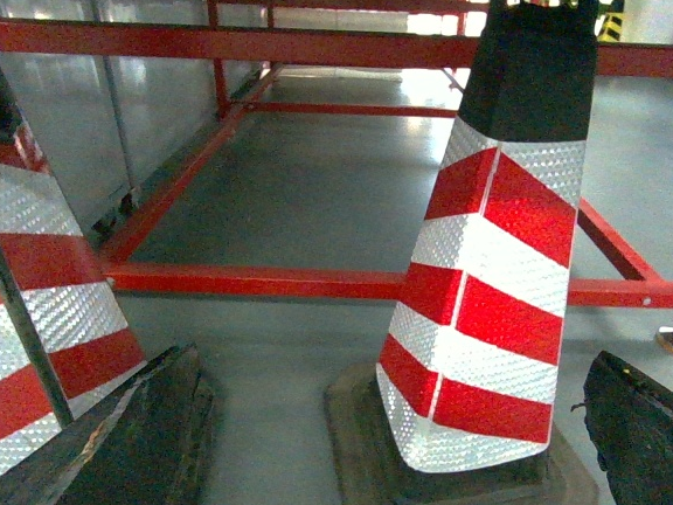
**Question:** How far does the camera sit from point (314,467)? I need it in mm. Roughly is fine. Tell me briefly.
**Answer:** 696 mm from the camera.

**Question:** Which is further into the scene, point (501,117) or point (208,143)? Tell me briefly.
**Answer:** Probably point (208,143).

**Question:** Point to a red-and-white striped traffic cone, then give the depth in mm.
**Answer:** (494,276), 487 mm

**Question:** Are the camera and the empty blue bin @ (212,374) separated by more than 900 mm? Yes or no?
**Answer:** No empty blue bin in view, so I can't say.

